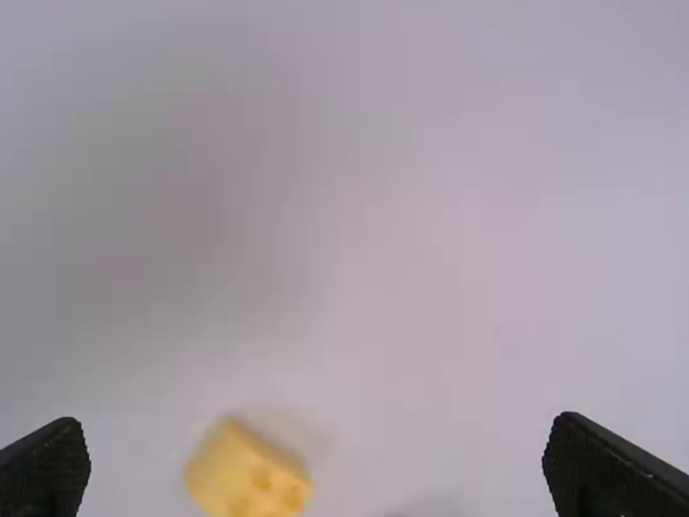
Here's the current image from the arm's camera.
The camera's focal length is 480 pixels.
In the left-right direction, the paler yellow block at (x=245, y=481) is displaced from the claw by 0.030 meters to the left.
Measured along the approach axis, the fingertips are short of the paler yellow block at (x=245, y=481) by 0.068 meters.
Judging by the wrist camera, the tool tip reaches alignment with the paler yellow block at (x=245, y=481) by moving down.
